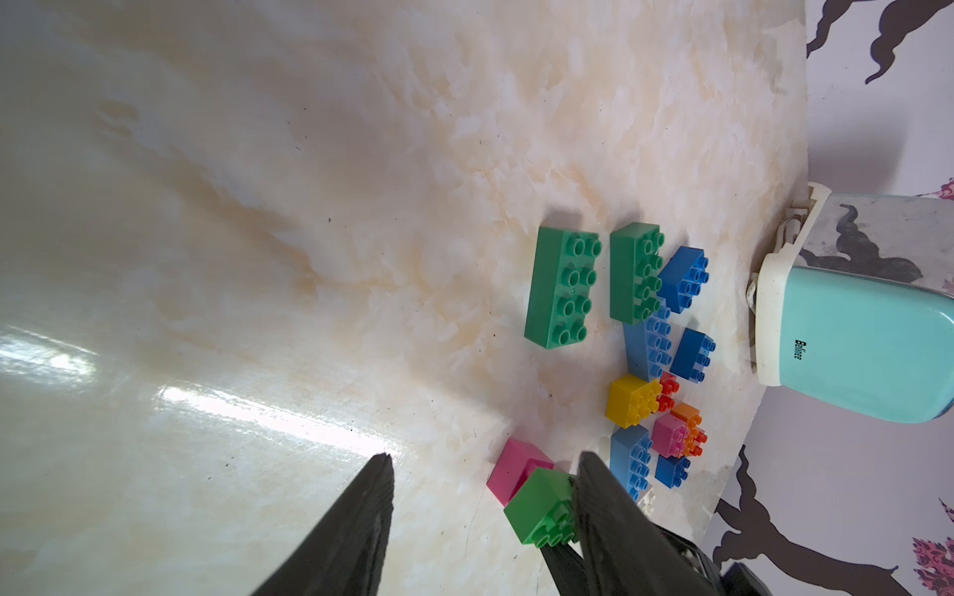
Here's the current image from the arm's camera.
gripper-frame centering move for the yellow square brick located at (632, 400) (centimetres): right 12, down 11
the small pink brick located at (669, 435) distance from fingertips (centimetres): 33
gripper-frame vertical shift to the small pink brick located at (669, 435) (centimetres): down 20
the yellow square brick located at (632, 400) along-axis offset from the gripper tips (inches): 5
